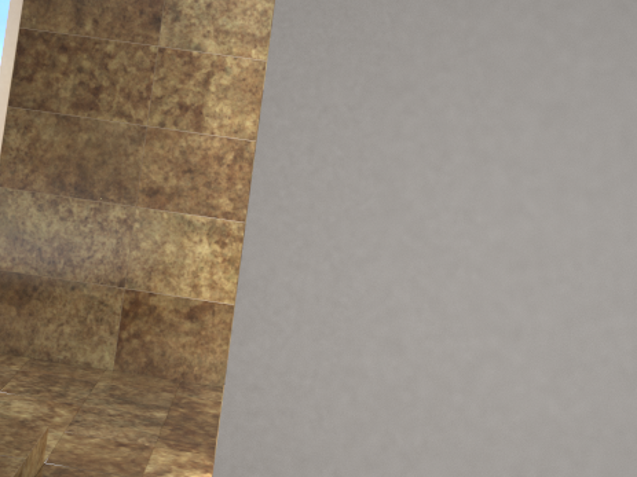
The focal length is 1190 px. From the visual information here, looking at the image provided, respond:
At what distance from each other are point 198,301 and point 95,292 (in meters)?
0.46

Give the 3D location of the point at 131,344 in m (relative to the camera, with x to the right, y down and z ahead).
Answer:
(-0.82, 0.45, 5.42)

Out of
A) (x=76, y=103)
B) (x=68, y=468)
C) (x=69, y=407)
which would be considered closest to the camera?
(x=68, y=468)

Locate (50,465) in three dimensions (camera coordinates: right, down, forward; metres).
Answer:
(-0.91, 0.74, 4.24)

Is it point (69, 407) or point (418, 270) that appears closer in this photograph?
point (418, 270)

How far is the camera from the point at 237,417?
5.00 feet

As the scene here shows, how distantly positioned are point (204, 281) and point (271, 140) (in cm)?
395

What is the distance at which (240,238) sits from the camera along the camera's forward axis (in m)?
5.36

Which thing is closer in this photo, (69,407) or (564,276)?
(564,276)

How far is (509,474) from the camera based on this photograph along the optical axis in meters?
1.53

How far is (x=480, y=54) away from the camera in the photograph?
4.79 ft

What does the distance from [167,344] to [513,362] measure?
402cm

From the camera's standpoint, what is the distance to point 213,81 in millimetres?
5256

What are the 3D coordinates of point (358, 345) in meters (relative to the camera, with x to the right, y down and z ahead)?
(0.05, 0.12, 1.51)

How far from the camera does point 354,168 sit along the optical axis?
4.86ft

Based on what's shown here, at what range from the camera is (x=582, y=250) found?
1495mm

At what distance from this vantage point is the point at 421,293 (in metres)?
1.50

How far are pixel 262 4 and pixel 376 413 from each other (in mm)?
3890

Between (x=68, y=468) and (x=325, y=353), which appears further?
(x=68, y=468)

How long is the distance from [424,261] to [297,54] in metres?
0.29

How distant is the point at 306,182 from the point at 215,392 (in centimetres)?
397

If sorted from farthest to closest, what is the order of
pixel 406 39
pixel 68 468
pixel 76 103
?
pixel 76 103
pixel 68 468
pixel 406 39

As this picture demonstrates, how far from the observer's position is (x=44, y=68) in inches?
206
